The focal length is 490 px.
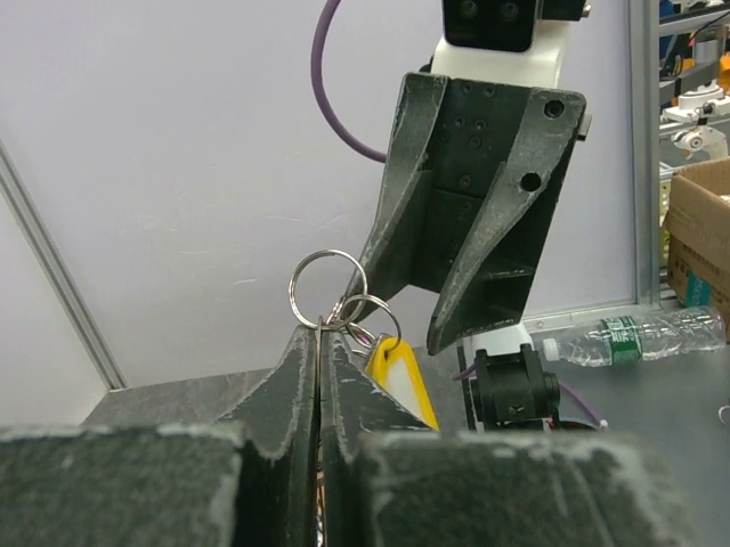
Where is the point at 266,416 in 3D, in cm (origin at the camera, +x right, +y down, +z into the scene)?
(-1.6, 2.4, 8.0)

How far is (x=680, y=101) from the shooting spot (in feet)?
3.814

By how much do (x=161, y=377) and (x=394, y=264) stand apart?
3.017 feet

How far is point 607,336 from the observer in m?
0.686

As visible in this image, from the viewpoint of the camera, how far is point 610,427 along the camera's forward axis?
609mm

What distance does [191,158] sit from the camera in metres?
0.796

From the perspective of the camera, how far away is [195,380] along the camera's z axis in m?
0.929

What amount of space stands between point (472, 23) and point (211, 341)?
83.4cm

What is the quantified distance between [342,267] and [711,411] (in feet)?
1.757

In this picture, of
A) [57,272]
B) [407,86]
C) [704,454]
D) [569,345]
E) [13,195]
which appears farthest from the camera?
[57,272]

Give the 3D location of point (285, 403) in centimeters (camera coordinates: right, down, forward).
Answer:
(-1.4, 2.3, 8.6)

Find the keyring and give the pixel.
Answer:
(329, 287)

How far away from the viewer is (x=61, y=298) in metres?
0.906

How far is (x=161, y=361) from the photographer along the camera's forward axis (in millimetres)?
975

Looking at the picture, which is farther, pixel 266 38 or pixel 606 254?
pixel 606 254

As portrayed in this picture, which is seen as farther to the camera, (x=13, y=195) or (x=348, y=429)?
(x=13, y=195)

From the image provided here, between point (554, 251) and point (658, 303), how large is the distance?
0.603 ft

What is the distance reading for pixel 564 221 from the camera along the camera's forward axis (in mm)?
795
